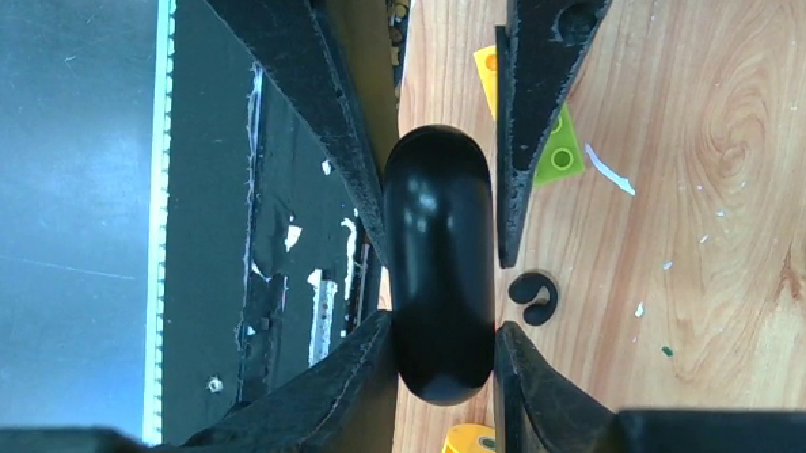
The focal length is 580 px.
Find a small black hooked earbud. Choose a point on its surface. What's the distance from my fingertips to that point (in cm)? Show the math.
Where the fingertips would meet: pixel (445, 329), depth ≈ 14.9 cm
Small black hooked earbud: pixel (524, 289), depth ≈ 29.5 cm
Ahead = object depth - fingertip depth = 29.5 - 14.9 = 14.6 cm
Right of the fingertips ≈ 3.4 cm
Down from the fingertips ≈ -0.2 cm
Straight-line distance = √(ahead² + right² + down²) = √(14.6² + 3.4² + (-0.2)²) = 15.0 cm
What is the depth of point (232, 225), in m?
0.329
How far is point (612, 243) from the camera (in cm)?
29.0
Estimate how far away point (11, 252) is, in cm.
36.6
